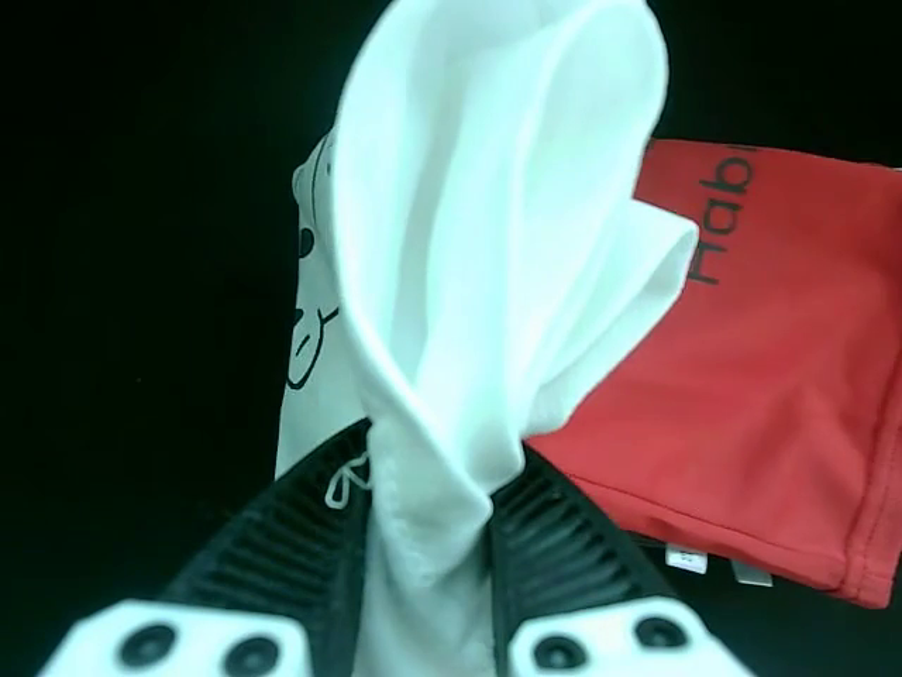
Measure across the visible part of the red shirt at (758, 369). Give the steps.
Physical span ≈ 15.1 cm
Edge pixels: (699, 550), (827, 158)
Apparent span = √((827 − 699)² + (550 − 158)²) = 412 px
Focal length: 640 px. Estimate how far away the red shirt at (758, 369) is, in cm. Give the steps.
Depth = focal length × physical span ÷ apparent span = 640 × 15.1 ÷ 412 = 23.5 cm
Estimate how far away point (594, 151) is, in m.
0.126
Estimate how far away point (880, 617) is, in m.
0.268
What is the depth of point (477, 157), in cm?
12.1
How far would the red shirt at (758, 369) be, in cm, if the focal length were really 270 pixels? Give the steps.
Depth = focal length × physical span ÷ apparent span = 270 × 15.1 ÷ 412 = 9.9 cm
